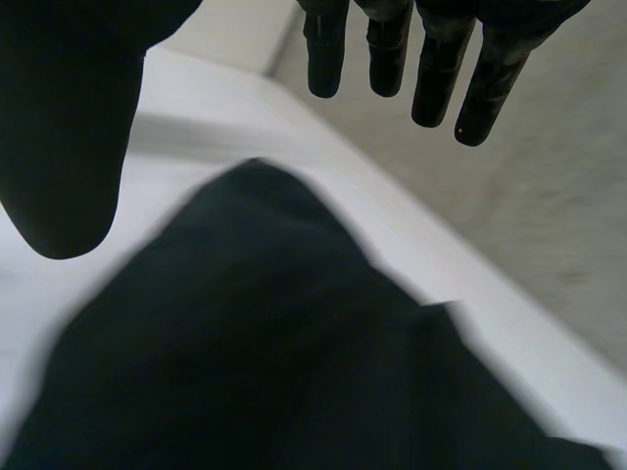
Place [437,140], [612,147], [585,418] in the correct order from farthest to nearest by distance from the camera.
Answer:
[437,140] > [612,147] > [585,418]

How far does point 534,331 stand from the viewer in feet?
1.834

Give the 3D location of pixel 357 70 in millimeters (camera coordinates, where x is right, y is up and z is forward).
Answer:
(99, 340, 809)

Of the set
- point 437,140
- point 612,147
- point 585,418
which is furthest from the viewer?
point 437,140

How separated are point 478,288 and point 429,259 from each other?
8.6cm

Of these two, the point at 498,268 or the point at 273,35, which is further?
the point at 273,35

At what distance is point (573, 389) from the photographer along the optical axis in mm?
475

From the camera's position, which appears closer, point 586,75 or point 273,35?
point 586,75

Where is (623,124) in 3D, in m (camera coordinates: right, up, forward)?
(0.453, 0.155, 0.553)

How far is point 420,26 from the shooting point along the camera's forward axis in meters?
0.714

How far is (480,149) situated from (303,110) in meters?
0.390

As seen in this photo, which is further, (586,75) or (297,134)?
(297,134)

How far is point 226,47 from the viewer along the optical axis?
0.844 metres

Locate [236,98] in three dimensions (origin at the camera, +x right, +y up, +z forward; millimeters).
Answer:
(-142, 258, 745)

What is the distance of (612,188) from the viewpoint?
56.8cm

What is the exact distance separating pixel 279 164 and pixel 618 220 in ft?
1.714

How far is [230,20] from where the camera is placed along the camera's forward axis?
810 millimetres

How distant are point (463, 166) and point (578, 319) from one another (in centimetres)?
31.1

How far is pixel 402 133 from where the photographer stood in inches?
30.03

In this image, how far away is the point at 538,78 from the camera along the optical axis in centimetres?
61.1

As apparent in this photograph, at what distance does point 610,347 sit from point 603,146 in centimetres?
30.7

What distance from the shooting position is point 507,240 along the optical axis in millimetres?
664

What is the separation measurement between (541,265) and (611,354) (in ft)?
0.537
